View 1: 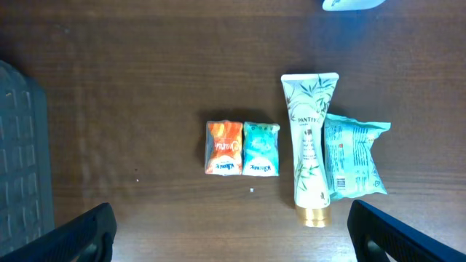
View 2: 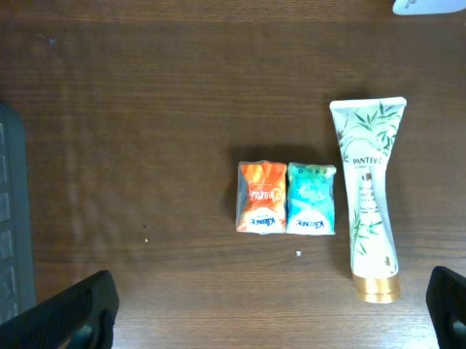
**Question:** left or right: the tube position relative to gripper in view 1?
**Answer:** right

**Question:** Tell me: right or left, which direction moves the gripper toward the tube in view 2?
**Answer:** right

